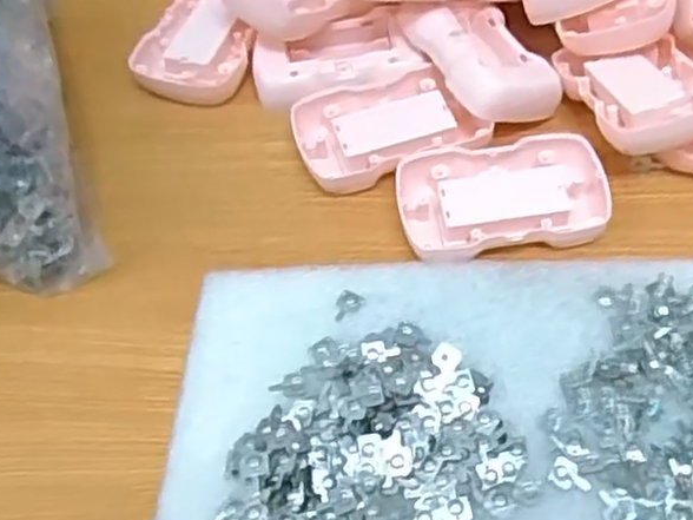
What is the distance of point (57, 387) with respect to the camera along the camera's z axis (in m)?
0.34

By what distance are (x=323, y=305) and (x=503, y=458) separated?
9.5cm

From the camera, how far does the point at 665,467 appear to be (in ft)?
0.90

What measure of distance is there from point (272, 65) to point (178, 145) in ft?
0.20

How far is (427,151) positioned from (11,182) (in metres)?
0.17

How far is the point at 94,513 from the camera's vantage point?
30.7 cm

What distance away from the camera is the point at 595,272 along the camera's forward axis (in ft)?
1.08

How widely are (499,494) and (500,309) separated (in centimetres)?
7.9

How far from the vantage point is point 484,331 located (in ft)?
1.05

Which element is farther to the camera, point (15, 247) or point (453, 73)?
point (453, 73)

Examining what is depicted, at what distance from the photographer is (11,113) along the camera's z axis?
345mm

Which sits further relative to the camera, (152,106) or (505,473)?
(152,106)

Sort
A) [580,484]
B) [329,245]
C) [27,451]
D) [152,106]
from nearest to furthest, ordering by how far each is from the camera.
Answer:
[580,484] < [27,451] < [329,245] < [152,106]

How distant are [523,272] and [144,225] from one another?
6.44 inches

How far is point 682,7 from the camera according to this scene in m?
0.37

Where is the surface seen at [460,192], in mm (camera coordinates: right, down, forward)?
(50, -29, 357)

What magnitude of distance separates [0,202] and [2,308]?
5.1 centimetres

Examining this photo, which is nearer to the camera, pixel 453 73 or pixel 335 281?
pixel 335 281

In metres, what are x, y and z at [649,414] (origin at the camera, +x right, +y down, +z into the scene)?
(0.110, 0.056, 0.288)

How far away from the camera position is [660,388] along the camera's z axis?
293 millimetres

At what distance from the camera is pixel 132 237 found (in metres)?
0.36

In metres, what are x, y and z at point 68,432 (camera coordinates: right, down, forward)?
(-0.105, 0.066, 0.327)

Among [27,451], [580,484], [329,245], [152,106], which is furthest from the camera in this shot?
[152,106]
